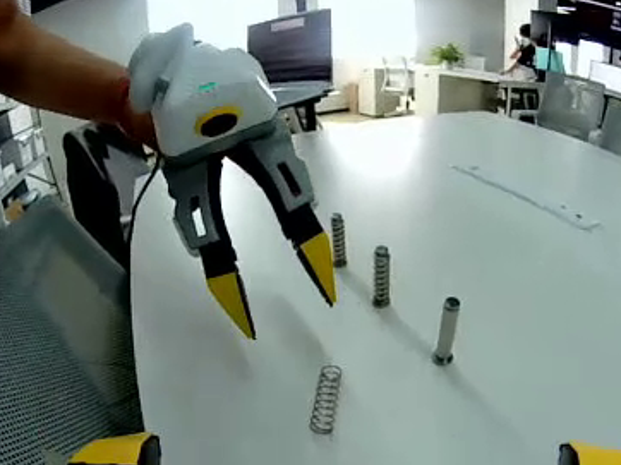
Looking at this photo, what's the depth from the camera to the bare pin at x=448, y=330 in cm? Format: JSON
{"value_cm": 24.0}
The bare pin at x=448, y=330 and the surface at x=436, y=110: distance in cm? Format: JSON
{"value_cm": 393.0}
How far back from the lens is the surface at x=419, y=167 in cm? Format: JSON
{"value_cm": 65.4}
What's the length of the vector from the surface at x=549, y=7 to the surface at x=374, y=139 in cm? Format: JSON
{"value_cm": 589.2}
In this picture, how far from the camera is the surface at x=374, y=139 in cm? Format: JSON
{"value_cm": 84.6}
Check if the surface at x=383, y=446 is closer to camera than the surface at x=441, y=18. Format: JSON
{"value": true}
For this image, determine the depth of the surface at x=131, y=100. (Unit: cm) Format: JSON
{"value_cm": 19.0}
